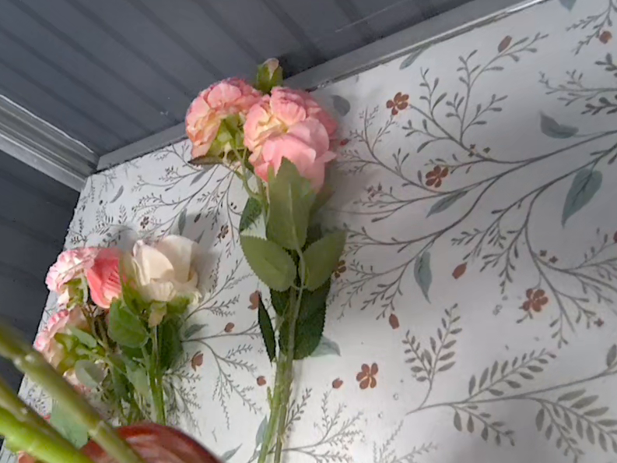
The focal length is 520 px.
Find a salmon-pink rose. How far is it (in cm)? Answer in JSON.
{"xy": [230, 97], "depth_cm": 43.6}
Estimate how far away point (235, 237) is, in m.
0.473
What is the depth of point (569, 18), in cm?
32.3
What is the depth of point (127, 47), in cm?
54.2
